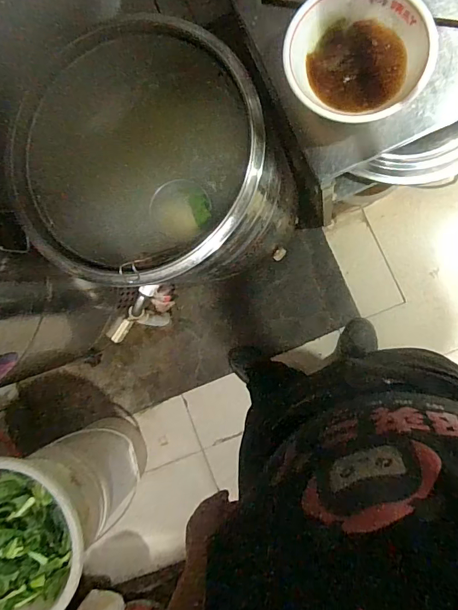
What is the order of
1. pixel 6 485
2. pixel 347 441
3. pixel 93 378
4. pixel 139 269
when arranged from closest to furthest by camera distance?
pixel 347 441
pixel 139 269
pixel 6 485
pixel 93 378

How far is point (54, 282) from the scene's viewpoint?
93.8cm

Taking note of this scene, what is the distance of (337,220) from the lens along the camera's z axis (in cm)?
133.5

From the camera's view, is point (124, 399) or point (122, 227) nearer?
point (122, 227)

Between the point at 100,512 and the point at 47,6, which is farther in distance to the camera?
the point at 100,512

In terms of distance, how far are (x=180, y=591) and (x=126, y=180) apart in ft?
2.269

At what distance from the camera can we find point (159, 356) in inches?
60.05

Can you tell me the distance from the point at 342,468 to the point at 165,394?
1274 millimetres

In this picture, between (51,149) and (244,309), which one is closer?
(51,149)

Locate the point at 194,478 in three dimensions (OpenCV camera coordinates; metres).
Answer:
(-0.110, 0.570, 1.546)

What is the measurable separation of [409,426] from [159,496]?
1.419m

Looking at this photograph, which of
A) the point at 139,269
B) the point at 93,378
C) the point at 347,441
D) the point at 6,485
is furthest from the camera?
the point at 93,378

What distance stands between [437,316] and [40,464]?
1189 millimetres

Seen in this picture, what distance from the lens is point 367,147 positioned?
1.908 feet

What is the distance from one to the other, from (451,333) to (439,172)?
24.58 inches

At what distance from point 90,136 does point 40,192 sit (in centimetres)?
16.5

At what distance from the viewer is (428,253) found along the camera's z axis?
1.286 metres

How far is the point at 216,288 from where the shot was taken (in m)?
1.415

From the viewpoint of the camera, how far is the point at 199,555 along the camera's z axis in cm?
62.0

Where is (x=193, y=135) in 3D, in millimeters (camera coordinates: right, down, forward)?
(-78, -378, 860)

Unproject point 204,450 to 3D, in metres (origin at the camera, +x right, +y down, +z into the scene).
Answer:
(-0.077, 0.479, 1.535)

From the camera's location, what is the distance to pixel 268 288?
1416mm

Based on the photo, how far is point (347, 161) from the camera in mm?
595
